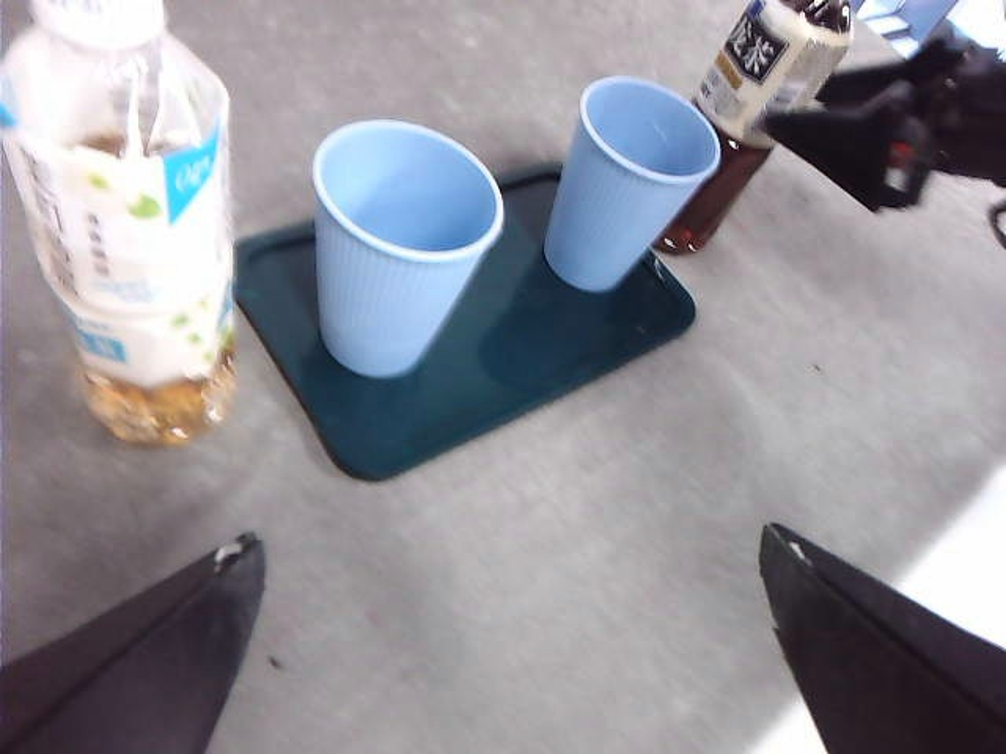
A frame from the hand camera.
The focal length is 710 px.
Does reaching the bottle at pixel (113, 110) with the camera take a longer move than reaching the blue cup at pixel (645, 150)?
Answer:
no
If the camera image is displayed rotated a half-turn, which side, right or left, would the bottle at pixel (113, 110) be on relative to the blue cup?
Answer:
right
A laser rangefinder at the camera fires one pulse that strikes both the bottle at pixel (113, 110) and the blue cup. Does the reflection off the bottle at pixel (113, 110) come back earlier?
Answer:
yes
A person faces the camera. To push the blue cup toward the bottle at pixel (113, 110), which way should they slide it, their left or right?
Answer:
right
